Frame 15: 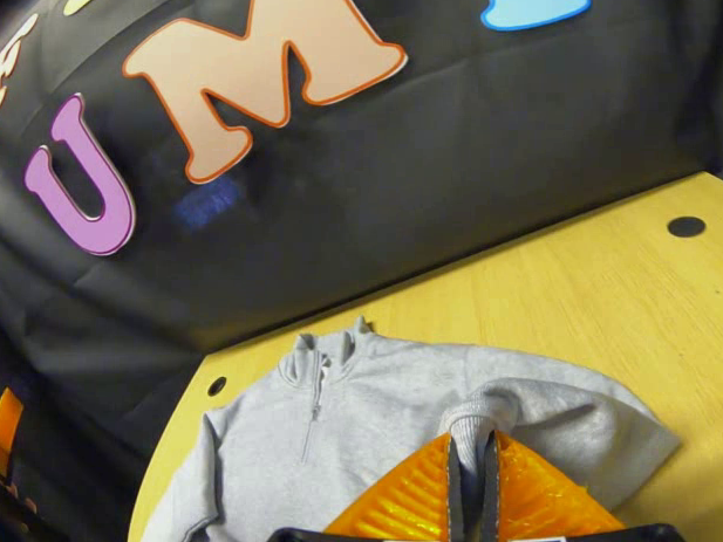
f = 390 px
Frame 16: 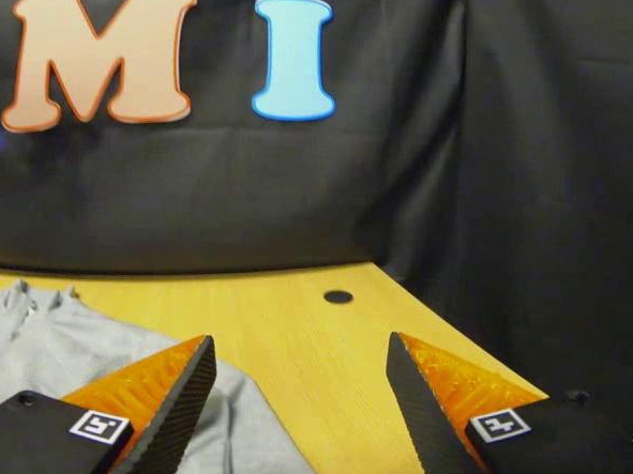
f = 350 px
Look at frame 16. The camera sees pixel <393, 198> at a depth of 74 cm.
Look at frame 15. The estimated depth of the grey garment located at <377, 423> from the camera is 37 cm.
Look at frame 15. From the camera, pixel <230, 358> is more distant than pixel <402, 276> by 13 cm.
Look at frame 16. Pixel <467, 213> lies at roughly 80 cm from the camera.
